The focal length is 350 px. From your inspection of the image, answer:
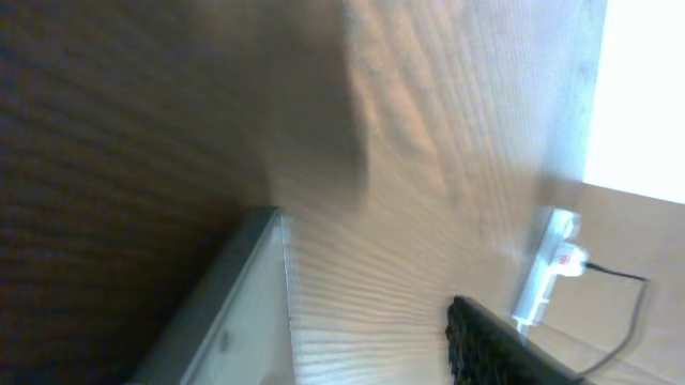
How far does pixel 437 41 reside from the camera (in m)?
0.141

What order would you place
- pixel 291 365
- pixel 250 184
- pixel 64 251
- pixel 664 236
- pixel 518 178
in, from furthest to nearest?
1. pixel 664 236
2. pixel 518 178
3. pixel 291 365
4. pixel 250 184
5. pixel 64 251

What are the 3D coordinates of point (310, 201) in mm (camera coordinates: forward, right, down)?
(110, -11, 3)

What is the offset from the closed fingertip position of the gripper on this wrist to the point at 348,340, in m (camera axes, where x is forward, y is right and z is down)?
(0.061, 0.002, 0.033)

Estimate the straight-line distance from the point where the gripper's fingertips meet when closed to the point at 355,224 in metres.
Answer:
0.044

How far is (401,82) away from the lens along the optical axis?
13.0 centimetres

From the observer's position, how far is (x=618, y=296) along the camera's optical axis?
84.2 centimetres

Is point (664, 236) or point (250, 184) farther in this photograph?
point (664, 236)

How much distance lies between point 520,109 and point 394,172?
6.72 inches

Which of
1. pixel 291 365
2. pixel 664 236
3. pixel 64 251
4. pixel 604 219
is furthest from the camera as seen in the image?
pixel 604 219

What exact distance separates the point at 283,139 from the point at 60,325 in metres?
0.062

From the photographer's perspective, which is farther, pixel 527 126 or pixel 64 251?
pixel 527 126

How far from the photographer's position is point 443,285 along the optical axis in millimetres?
240

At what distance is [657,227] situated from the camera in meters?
0.851

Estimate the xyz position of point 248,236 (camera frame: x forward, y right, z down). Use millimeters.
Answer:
(80, -22, 10)

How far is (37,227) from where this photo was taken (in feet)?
0.192

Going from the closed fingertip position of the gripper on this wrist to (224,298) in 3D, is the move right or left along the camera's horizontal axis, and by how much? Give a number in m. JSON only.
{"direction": "left", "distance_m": 0.021}

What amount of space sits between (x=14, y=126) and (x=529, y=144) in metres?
0.342

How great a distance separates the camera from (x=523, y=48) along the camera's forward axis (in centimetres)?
22.7

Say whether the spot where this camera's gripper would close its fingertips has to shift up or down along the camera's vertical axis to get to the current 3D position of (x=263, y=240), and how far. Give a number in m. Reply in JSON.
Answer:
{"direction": "up", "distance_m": 0.023}

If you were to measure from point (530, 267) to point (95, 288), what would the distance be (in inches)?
24.34

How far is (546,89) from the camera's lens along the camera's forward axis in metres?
0.308

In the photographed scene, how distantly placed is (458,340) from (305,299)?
0.054 meters

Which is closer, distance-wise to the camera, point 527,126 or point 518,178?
point 527,126

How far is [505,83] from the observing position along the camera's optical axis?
0.219 metres

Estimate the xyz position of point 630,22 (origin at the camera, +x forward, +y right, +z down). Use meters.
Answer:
(0.450, 0.373, -0.223)

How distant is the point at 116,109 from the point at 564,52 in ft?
1.232
